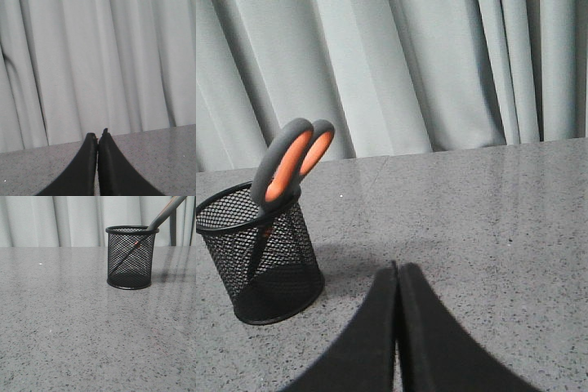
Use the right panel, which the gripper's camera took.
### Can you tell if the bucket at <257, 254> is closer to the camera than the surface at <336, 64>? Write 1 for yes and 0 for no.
1

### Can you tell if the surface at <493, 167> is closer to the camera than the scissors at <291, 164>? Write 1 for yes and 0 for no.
0

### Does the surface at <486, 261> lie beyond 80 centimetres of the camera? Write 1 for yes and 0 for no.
0

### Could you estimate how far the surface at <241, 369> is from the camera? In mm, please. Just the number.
302

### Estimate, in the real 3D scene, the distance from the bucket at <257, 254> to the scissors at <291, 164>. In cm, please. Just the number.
8.1

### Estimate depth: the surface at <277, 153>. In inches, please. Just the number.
10.1

